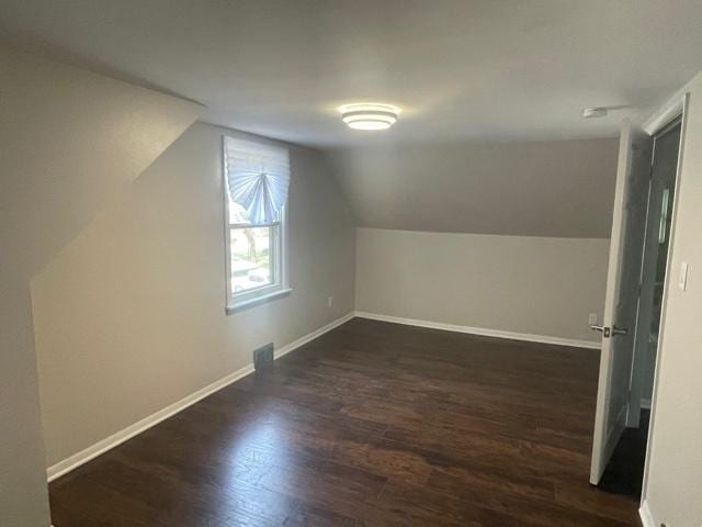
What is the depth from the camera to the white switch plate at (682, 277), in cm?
177.7
